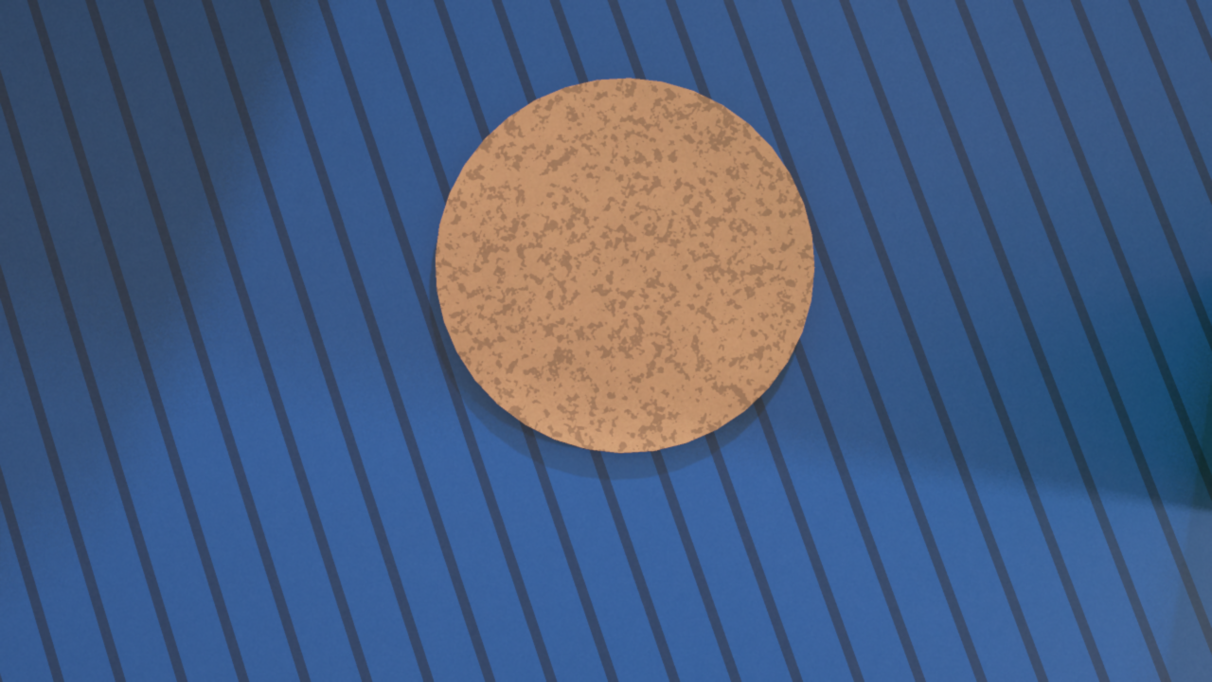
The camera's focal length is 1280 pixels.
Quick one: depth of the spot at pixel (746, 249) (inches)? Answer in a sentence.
The spot at pixel (746, 249) is at a depth of 11.6 in.

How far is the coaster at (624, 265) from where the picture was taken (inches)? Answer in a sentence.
Relative to the camera, the coaster at (624, 265) sits at a depth of 11.6 in.

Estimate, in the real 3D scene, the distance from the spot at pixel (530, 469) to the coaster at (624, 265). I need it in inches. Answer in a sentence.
From the spot at pixel (530, 469) to the coaster at (624, 265) it is 2.0 in.

